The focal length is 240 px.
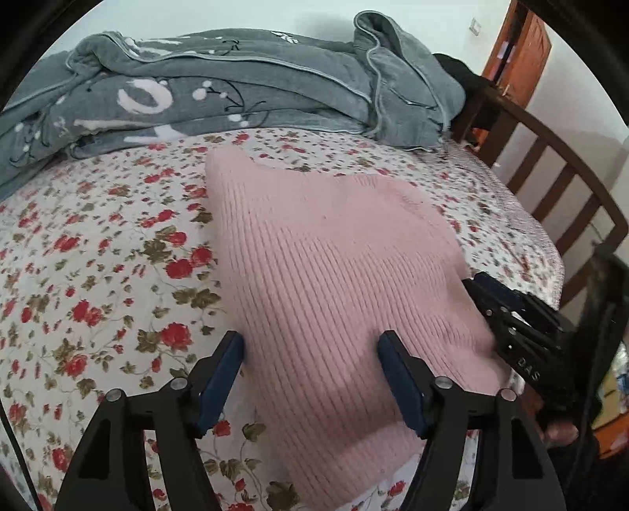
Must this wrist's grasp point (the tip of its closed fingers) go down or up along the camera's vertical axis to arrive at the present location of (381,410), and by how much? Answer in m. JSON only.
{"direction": "down", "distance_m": 0.029}

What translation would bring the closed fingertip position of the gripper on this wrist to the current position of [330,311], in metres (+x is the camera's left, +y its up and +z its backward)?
(-0.010, 0.016, 0.013)

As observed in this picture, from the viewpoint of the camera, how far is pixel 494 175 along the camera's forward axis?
52.3 centimetres

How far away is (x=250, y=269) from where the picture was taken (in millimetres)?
128

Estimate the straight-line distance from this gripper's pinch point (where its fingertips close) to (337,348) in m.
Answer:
0.026

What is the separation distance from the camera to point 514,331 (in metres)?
0.124

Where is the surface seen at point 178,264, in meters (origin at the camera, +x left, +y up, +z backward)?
(0.107, 0.007, -0.174)

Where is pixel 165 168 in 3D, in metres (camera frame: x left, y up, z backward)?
(0.194, 0.139, -0.257)

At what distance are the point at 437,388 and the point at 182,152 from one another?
38.4 centimetres

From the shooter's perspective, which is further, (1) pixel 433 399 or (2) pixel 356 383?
(2) pixel 356 383

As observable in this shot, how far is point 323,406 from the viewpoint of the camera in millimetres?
94

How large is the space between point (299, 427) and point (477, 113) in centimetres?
88.0

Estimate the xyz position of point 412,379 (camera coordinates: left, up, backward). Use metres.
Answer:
(-0.037, -0.039, -0.077)

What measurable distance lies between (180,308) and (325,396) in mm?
116

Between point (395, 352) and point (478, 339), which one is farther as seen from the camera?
point (478, 339)

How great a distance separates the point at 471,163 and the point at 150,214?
795mm

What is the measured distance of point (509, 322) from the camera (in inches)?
5.12

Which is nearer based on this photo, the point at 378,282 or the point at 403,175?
the point at 378,282

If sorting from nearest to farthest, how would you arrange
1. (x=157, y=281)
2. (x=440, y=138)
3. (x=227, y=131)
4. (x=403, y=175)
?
(x=157, y=281) < (x=227, y=131) < (x=403, y=175) < (x=440, y=138)

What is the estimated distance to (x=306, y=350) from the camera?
0.346 ft

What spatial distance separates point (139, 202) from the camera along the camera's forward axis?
0.209 metres

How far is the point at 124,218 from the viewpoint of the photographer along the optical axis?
19.0 centimetres

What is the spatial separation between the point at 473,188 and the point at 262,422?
2.106ft

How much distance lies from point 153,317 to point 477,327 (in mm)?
232

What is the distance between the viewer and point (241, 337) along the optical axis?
11.4 centimetres

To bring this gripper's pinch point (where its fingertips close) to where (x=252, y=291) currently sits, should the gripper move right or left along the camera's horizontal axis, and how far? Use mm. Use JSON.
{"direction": "left", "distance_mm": 30}

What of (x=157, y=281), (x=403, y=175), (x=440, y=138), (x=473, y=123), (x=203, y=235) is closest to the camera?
(x=157, y=281)
